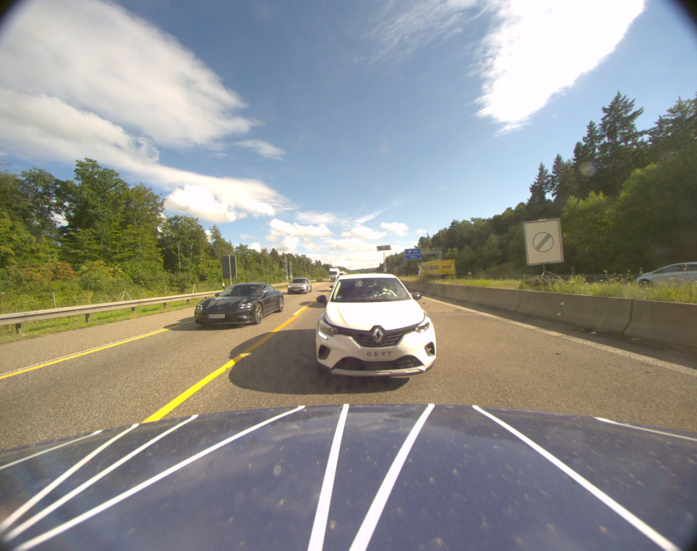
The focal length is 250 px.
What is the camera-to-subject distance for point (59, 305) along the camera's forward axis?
1423 centimetres

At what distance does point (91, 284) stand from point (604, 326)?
26.4m

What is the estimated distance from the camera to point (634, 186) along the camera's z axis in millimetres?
24197

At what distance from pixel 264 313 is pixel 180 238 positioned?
272ft

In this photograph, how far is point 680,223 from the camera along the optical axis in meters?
19.7

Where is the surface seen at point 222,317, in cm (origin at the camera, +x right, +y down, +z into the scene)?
(-377, 127, 751)

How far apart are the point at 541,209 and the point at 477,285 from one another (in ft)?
288

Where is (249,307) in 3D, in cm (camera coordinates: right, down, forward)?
(-320, 105, 808)

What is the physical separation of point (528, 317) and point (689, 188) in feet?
76.5

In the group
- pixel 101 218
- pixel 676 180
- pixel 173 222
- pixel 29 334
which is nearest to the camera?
pixel 29 334

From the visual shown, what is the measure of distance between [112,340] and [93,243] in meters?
64.6

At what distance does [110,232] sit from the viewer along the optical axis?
2113 inches

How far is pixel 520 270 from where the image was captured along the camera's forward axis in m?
40.8

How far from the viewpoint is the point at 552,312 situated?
25.0 ft

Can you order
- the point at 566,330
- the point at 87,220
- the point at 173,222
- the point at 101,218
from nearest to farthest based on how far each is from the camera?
1. the point at 566,330
2. the point at 101,218
3. the point at 87,220
4. the point at 173,222

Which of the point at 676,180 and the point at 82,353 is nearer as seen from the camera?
the point at 82,353

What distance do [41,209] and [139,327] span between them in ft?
239

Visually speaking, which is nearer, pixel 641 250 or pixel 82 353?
pixel 82 353

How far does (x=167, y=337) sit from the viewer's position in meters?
7.55

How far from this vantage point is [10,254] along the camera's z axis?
2270cm

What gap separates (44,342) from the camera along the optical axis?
722cm

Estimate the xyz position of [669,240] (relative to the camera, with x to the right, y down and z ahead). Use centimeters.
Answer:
(2915, -313, 2306)

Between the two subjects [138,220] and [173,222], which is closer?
[138,220]
